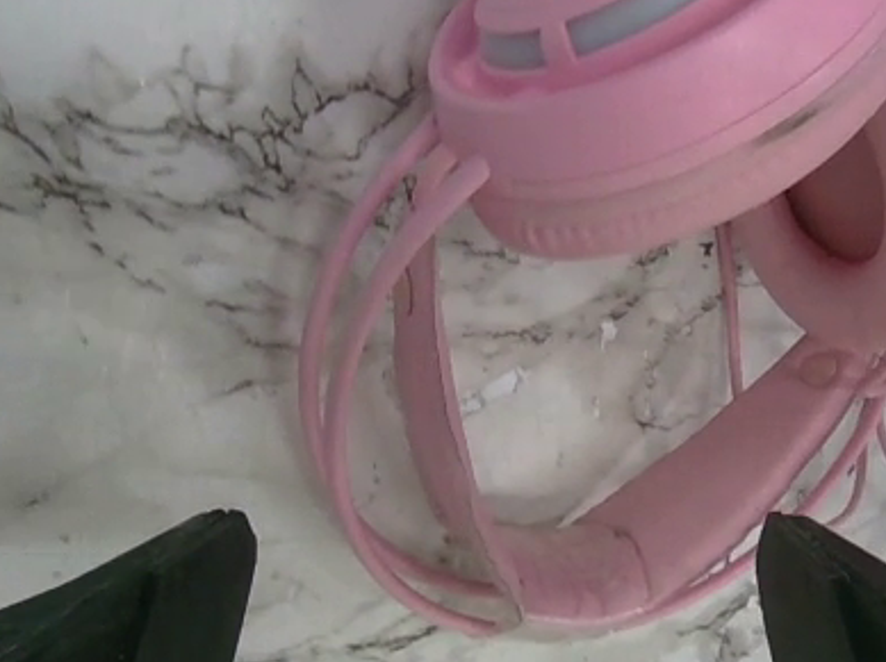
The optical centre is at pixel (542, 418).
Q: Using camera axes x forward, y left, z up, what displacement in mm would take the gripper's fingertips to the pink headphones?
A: -1, -34, 81
